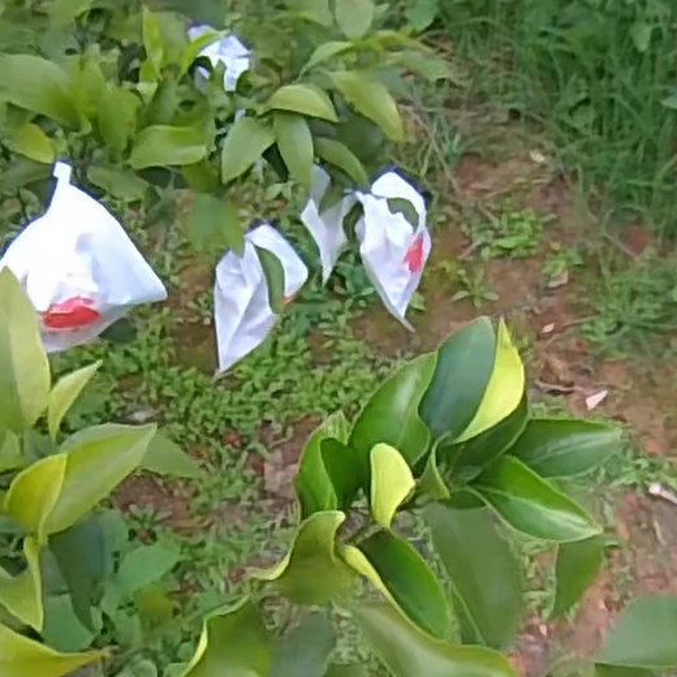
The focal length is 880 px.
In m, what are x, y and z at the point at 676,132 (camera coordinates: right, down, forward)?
(0.600, -0.365, 1.581)

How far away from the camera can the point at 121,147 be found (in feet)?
2.096

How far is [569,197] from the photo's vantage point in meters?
1.731

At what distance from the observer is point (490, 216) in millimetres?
1734

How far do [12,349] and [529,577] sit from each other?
113.5cm

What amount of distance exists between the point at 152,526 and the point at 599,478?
28.33 inches

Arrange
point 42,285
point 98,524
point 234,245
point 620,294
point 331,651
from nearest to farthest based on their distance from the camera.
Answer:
point 331,651 → point 42,285 → point 234,245 → point 98,524 → point 620,294

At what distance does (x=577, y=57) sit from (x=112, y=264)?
4.204 ft

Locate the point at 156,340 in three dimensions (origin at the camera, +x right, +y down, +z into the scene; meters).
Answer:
(-0.324, 0.005, 1.565)

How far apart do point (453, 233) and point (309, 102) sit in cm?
102.2

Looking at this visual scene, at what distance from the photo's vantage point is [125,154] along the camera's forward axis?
64.0cm

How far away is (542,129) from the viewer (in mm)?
1817

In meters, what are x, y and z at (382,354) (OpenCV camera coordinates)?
(0.077, 0.030, 1.549)

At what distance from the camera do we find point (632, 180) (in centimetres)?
167.5

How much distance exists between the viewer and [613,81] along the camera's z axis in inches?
64.22

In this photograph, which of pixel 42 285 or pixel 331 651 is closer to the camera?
pixel 331 651

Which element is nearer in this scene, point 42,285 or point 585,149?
point 42,285

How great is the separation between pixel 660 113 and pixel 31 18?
119.8cm

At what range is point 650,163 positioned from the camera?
1.642 metres

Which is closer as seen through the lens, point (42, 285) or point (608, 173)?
point (42, 285)

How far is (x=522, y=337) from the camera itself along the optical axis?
1641 mm

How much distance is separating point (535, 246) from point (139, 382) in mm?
788

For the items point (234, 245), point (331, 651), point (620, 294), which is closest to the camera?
point (331, 651)
